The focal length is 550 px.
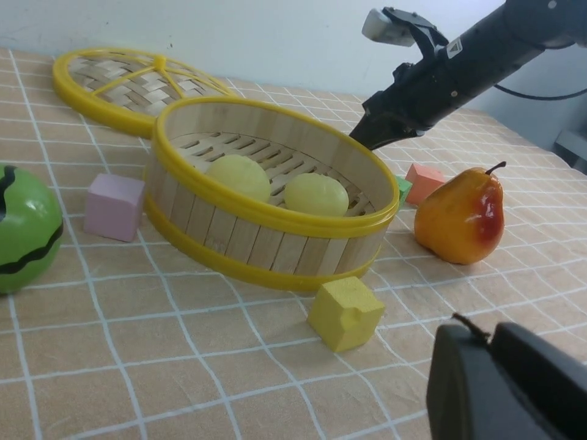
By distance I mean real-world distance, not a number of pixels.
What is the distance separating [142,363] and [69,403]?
1.89 inches

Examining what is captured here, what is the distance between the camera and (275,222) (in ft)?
1.283

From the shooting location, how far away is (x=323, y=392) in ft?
1.139

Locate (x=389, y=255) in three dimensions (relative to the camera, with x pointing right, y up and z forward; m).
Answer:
(0.090, -0.034, 0.521)

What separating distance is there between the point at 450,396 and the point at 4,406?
0.245 meters

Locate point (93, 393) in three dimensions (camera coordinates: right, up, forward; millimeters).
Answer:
(-107, -93, 290)

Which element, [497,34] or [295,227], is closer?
[295,227]

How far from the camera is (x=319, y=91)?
0.922 metres

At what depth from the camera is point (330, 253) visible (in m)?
0.419

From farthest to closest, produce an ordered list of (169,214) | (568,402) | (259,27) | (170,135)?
(259,27), (170,135), (169,214), (568,402)

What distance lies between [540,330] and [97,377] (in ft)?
1.237

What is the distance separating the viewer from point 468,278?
0.534 m

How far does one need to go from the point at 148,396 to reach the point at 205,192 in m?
0.150

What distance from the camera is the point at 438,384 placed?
0.372ft

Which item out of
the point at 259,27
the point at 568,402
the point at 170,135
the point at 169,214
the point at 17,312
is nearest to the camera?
the point at 568,402

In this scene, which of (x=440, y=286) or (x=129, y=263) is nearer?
(x=129, y=263)

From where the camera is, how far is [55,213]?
0.321 m

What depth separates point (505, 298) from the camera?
52.5cm

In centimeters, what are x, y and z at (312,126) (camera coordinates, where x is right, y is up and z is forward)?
(2.0, 9.5, 56.7)

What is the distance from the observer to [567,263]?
25.14 inches

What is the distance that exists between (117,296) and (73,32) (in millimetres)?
463

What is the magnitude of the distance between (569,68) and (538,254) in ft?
2.537

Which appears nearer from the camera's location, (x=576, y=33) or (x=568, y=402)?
(x=568, y=402)
